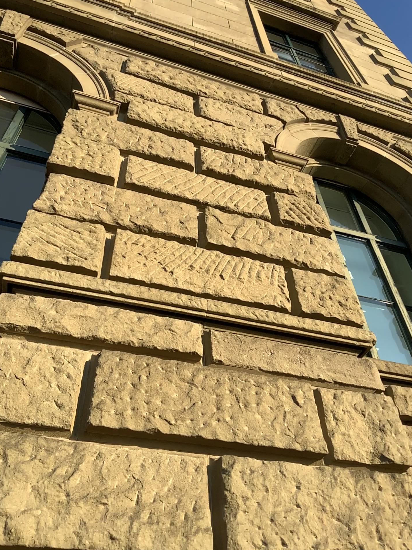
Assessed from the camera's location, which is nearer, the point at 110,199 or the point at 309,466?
the point at 309,466

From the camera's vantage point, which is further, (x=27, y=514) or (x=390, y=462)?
(x=390, y=462)

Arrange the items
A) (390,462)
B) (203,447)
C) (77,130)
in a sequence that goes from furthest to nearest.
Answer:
(77,130) > (390,462) > (203,447)

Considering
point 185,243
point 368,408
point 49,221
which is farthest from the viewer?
point 185,243

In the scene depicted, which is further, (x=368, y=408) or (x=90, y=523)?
(x=368, y=408)

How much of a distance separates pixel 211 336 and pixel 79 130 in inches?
89.0

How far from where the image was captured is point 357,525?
2.21 meters

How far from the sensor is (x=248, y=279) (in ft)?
10.7

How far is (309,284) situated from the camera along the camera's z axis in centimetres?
343

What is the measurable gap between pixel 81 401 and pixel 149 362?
1.37 ft

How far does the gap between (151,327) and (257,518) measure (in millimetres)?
1120

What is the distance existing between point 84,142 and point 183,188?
90cm

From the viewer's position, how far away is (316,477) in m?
2.32

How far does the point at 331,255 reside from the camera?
12.3ft

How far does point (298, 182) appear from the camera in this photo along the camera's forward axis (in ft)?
14.6

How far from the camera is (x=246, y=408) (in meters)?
2.48

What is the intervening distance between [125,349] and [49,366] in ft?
1.31

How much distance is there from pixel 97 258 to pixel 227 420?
4.28ft

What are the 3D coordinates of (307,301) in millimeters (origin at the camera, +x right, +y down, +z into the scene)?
(720, 189, 3277)

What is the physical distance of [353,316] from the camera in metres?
3.30

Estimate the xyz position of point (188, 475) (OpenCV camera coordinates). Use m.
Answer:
(-0.08, 0.93, 2.15)

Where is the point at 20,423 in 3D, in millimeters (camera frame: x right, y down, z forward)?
(-848, 679, 2122)

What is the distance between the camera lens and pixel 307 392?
8.87ft
